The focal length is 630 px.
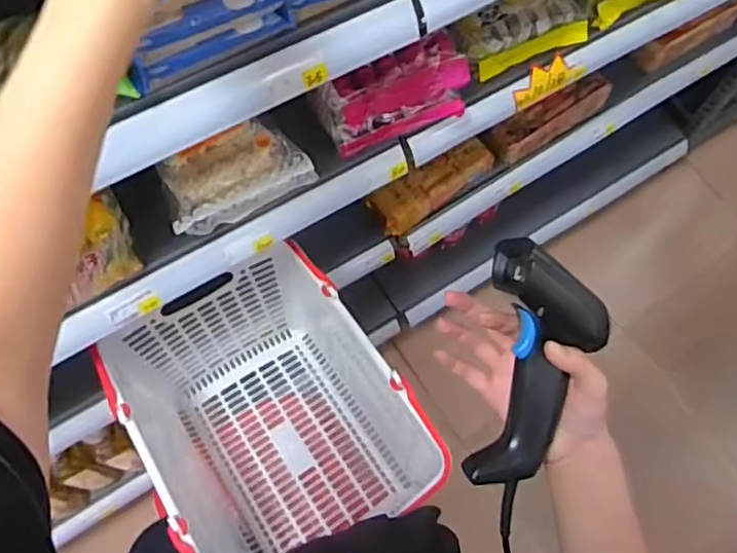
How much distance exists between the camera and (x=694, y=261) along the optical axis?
167.1 centimetres

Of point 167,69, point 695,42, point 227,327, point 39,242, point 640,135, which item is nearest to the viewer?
point 39,242

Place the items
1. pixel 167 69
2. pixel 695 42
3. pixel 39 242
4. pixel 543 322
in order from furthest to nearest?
1. pixel 695 42
2. pixel 167 69
3. pixel 543 322
4. pixel 39 242

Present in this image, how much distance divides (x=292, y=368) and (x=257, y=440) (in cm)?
12.7

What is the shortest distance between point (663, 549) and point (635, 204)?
36.93 inches

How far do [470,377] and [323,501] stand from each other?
538 mm

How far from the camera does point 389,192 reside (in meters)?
1.048

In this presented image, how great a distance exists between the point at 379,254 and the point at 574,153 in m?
0.418

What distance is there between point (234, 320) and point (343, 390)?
0.207m

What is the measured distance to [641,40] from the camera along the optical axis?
3.102 feet

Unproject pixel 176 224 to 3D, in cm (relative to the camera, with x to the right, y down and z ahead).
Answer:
(-21.3, -5.7, 71.2)

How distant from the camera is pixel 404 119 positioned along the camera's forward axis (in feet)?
2.613

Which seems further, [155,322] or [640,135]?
[640,135]

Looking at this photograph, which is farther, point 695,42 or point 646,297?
point 646,297

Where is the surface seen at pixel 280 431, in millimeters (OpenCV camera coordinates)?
(-138, 243, 997)

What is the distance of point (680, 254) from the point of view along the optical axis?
1679 millimetres

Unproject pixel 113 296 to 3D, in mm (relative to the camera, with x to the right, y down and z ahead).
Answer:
(-296, 24, 752)

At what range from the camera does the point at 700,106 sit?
5.000 ft

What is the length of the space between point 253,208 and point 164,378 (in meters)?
0.352

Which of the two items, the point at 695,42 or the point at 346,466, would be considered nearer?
the point at 346,466

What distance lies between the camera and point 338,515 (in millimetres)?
933

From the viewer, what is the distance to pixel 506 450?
439mm

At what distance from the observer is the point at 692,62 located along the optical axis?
1.180 meters
